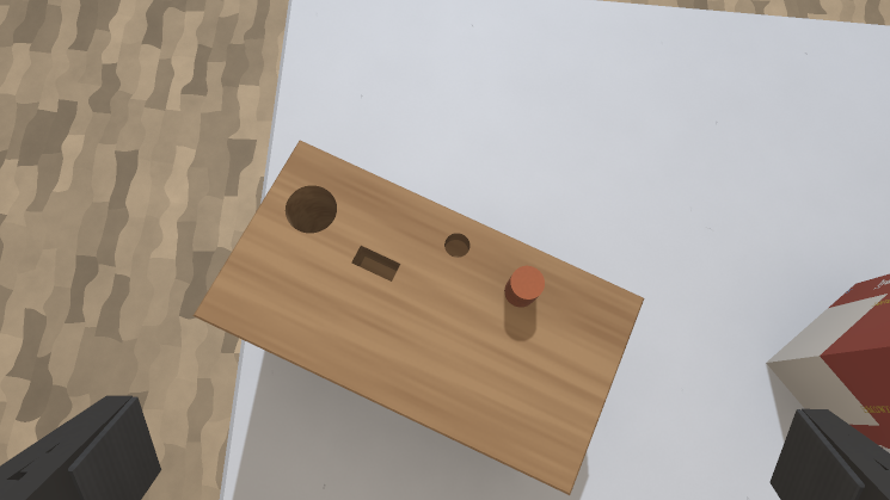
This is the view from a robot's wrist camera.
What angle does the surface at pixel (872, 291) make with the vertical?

~0°

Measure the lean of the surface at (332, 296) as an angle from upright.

~90°

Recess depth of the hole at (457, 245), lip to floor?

~0.6 centimeters

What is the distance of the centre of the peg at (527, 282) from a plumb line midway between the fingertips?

~3.9 centimeters

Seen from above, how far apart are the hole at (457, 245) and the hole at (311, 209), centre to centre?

~4.0 centimeters

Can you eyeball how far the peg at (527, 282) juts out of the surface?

~1.1 centimeters

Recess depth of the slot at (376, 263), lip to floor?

~1.1 centimeters

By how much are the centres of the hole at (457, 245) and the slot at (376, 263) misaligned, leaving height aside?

~2.2 centimeters

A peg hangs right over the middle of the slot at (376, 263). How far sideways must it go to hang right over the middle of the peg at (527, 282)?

~3.9 centimeters

